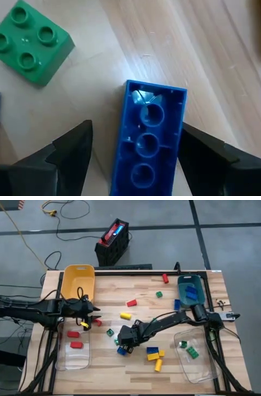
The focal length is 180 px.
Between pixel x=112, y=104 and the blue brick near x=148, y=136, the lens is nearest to the blue brick near x=148, y=136.
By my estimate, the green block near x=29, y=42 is 81 mm from the camera.
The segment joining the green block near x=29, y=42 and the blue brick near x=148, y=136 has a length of 73 mm.
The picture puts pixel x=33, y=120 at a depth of 99 mm.
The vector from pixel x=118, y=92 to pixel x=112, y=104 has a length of 8 mm.
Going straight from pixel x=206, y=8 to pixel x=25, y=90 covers 122 mm.
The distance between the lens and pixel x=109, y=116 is 106 mm.
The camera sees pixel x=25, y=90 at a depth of 99 mm.
